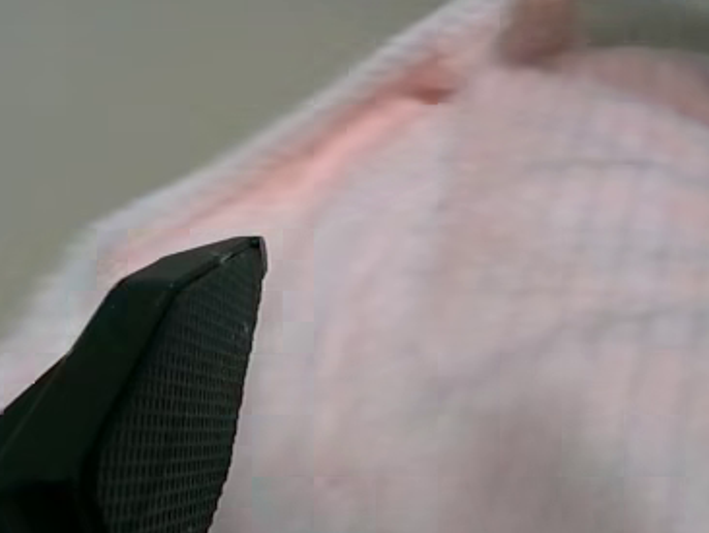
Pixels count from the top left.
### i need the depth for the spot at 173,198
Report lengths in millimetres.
221

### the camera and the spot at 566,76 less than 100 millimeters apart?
No

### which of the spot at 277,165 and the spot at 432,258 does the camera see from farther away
spot at 277,165

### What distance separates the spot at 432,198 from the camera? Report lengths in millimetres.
221

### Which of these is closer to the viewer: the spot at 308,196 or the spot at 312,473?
spot at 312,473

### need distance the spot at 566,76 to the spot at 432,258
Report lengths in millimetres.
133

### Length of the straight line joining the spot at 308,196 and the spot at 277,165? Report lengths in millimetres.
17

